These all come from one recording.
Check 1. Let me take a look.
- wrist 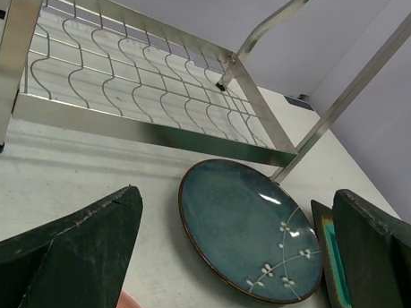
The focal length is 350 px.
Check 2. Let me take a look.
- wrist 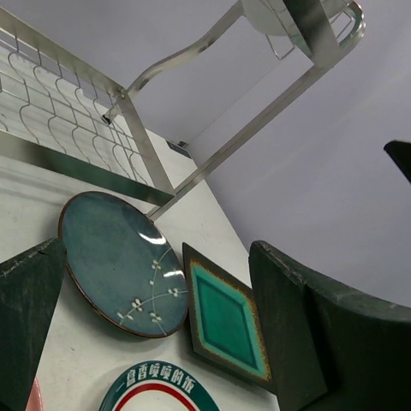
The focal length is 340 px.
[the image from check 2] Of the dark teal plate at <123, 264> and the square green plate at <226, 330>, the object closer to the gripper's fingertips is the dark teal plate.
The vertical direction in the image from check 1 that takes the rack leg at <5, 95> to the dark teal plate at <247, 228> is down.
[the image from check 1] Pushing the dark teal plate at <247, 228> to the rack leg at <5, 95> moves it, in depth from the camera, closer
